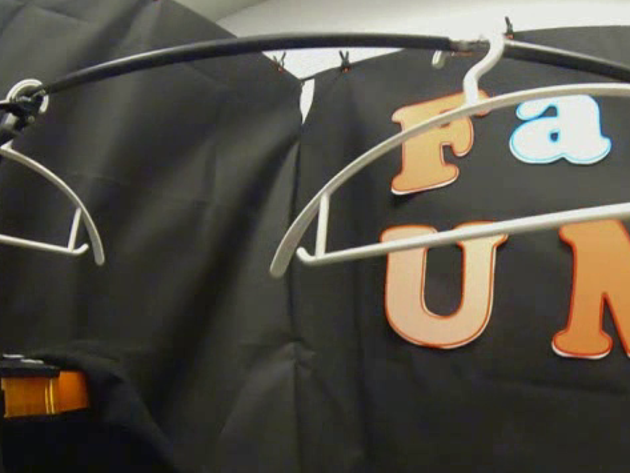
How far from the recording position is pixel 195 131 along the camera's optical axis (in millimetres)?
1206

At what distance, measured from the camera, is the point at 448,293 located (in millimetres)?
1030

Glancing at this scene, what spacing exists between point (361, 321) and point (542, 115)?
0.816 metres

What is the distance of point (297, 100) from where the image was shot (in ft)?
5.118

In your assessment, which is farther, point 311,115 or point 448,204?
point 311,115

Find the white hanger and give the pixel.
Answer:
(561, 220)

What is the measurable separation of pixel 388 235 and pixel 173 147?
0.674 m

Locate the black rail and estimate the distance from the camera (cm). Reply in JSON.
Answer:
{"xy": [252, 44], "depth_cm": 36.1}

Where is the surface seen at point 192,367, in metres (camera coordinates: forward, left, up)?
(1.077, 0.343, -0.383)

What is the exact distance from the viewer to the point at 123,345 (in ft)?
3.118

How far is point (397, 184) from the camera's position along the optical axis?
4.028 ft

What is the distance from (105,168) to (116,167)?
0.097 ft

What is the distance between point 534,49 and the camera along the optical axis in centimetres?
30.1

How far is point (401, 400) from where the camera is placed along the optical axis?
1.008 m

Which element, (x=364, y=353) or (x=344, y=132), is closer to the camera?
(x=364, y=353)

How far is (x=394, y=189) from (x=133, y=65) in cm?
93.1

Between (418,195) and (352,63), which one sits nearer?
(418,195)

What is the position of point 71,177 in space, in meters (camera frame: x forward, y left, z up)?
(0.944, 0.610, 0.193)

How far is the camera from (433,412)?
0.929 m
